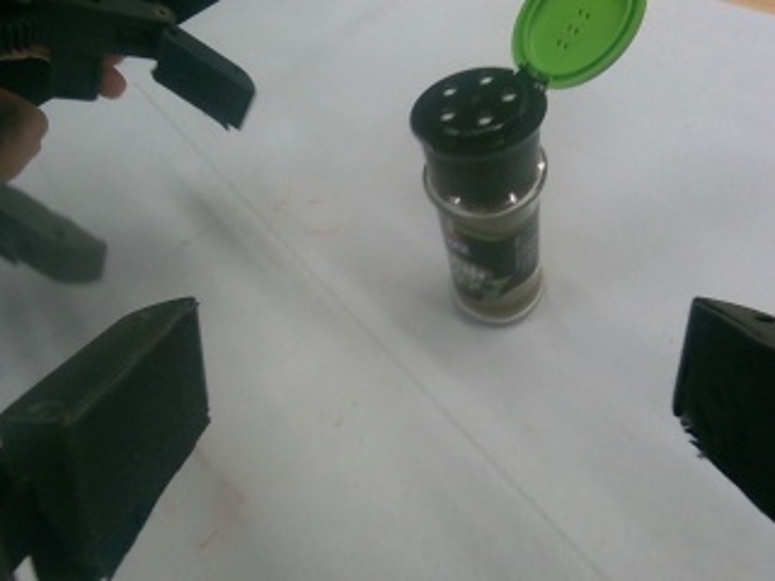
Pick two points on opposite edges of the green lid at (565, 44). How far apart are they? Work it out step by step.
Real size: about 3.5 cm
Edge pixels: (512, 44), (628, 44)
Size in the image = 628 - 512 = 116 px
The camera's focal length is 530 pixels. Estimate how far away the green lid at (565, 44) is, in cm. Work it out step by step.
Depth = focal length * real size / size in the image = 530 * 3.5 / 116 = 16.0 cm
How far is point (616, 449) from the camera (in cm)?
19.6
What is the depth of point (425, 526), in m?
0.20
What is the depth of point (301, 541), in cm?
20.2
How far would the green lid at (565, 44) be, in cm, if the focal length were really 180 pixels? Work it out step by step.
Depth = focal length * real size / size in the image = 180 * 3.5 / 116 = 5.4 cm
